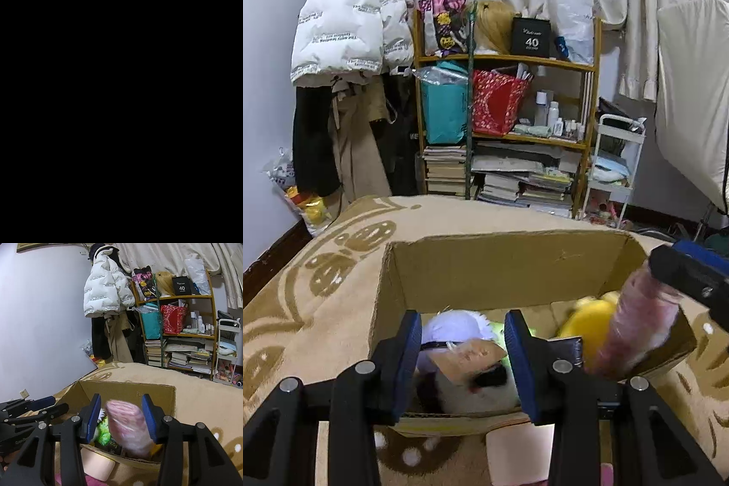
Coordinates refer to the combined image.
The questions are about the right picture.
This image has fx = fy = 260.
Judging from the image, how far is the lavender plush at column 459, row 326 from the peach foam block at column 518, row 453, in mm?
They're about 120 mm apart.
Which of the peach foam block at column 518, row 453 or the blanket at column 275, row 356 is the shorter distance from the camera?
That's the peach foam block.
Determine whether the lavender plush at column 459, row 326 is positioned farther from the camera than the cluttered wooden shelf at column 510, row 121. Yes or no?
No.
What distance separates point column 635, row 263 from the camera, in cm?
Estimated at 25.1 cm.
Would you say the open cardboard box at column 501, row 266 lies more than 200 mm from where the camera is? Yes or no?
Yes.
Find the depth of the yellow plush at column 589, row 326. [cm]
About 23.2 cm.
